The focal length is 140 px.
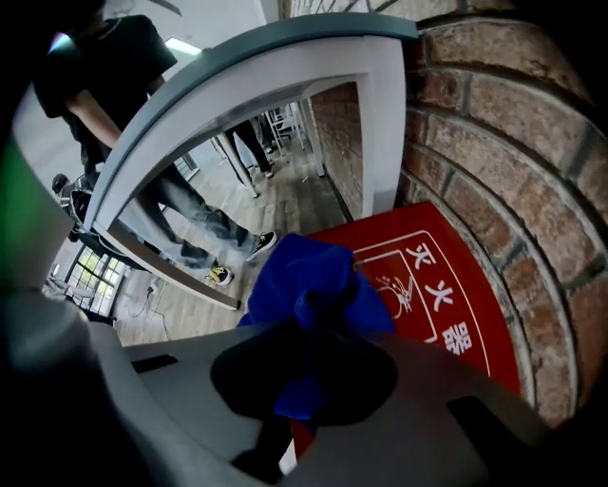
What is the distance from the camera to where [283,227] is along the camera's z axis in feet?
3.42

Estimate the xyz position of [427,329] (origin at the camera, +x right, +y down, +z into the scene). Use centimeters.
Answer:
(9.0, 6.3, 7.8)

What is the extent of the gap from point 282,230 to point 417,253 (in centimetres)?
96.1

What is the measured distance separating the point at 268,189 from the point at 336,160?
969 millimetres

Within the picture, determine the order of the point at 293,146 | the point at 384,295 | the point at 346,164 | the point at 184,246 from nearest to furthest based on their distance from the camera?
the point at 384,295 < the point at 346,164 < the point at 184,246 < the point at 293,146

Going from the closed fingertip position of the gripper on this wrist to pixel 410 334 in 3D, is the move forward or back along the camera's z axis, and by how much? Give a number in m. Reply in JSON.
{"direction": "back", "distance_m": 0.025}

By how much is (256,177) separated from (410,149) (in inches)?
79.81

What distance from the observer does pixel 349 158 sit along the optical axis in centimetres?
52.7

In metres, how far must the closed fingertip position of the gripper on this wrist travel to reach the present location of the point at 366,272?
0.07

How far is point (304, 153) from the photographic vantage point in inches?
74.73

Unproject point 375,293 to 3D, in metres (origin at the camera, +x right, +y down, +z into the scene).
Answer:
(0.055, 0.039, 0.106)

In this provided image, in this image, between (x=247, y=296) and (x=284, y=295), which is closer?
(x=284, y=295)

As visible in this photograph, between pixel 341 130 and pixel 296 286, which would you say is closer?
pixel 296 286

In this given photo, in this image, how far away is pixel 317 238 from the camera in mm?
163

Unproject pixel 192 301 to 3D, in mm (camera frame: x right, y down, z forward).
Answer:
(-835, 414, 852)

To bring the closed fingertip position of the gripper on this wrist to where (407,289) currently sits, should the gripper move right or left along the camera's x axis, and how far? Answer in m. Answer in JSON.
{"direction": "right", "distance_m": 0.089}

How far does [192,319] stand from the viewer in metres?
0.76

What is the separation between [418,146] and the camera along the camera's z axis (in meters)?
0.17

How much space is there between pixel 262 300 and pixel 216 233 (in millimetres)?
761

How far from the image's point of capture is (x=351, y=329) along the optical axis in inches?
3.16

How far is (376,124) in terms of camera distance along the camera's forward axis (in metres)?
0.15

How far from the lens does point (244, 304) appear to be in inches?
29.04

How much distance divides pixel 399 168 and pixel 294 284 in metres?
0.25

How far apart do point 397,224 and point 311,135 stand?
4.424 feet

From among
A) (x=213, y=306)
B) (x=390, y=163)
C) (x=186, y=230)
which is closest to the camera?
(x=390, y=163)

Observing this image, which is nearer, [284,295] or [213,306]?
[284,295]

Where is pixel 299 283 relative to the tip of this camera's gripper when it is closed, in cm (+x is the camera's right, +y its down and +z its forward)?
(0.2, -2.2, 0.5)
